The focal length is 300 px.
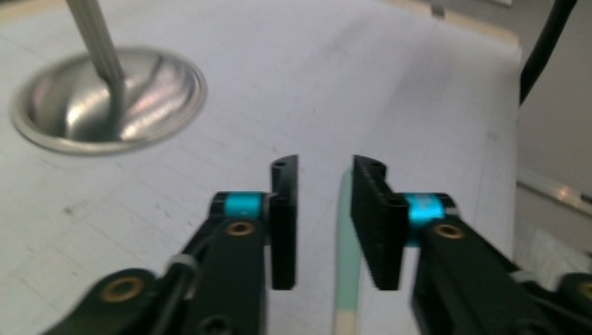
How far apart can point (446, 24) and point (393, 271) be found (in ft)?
1.614

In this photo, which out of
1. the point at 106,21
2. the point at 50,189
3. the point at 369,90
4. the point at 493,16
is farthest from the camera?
the point at 493,16

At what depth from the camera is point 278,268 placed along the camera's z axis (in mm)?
76

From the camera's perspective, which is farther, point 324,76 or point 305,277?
point 324,76

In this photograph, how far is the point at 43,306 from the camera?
0.501ft

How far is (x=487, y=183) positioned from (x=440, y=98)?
11.3cm

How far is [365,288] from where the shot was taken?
0.589 ft

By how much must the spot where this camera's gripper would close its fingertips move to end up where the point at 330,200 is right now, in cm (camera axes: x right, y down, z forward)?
(1.5, 1.6, 10.4)

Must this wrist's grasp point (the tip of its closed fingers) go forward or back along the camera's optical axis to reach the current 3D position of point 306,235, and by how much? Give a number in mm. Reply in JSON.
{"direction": "forward", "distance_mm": 84}

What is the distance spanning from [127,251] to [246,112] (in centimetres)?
14.5

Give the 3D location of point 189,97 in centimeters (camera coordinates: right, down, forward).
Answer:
(-9.4, -6.2, 26.7)

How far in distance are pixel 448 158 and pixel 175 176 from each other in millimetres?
223

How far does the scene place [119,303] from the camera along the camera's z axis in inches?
1.98

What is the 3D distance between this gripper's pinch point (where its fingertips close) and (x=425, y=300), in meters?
0.053

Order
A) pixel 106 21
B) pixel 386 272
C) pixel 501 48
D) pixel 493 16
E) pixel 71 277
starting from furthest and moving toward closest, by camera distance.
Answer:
1. pixel 493 16
2. pixel 501 48
3. pixel 106 21
4. pixel 71 277
5. pixel 386 272

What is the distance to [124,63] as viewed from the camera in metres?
0.282

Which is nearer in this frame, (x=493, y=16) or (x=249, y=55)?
(x=249, y=55)

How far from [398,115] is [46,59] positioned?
13.30 inches

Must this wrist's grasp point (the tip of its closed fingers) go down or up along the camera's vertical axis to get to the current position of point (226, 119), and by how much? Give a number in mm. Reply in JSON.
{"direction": "up", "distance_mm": 49}

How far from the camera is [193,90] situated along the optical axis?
0.275 metres

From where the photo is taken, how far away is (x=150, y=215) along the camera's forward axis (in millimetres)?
192

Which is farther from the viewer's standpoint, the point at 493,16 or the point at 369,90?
the point at 493,16

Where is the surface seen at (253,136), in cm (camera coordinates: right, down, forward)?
(-3.5, -2.6, 25.0)

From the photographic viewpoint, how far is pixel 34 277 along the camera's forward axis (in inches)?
6.34

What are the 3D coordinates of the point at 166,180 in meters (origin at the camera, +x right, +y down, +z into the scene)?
(-0.090, 0.009, 0.211)

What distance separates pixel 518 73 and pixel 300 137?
320 millimetres

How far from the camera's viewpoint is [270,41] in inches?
13.98
